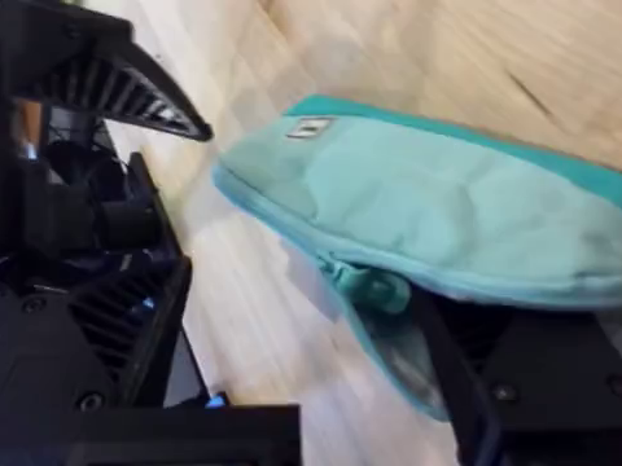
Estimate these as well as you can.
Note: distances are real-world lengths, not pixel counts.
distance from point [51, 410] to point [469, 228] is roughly 5.3 inches
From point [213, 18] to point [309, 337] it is 11.8 inches.
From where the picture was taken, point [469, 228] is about 6.5 inches away.
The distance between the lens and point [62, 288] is 9.6 inches.
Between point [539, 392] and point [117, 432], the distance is 3.6 inches.
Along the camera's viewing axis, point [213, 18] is 17.0 inches out.
